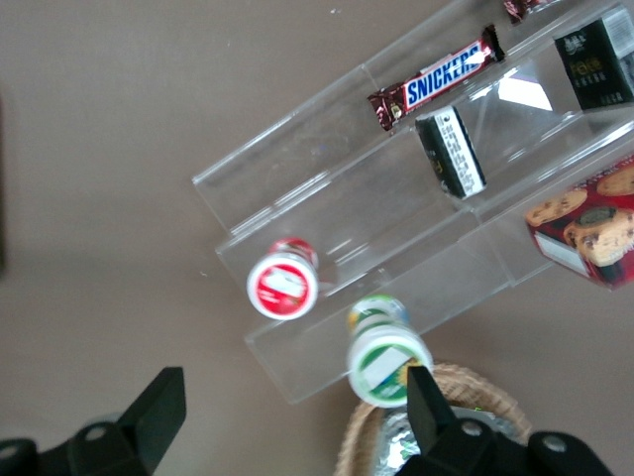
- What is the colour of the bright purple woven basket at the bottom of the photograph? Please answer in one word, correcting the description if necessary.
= Tan
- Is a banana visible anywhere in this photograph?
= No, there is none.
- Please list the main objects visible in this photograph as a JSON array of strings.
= ["clear tiered stand", "Snickers bar", "dark small boxes", "red box with cookie pictures", "white and red container", "white and green container", "woven basket", "black gripper fingers"]
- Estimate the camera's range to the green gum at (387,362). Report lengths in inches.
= 10.2
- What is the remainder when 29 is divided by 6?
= The remainder is 5.
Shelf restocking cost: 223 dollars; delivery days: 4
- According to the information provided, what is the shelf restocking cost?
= It is 223 dollars.
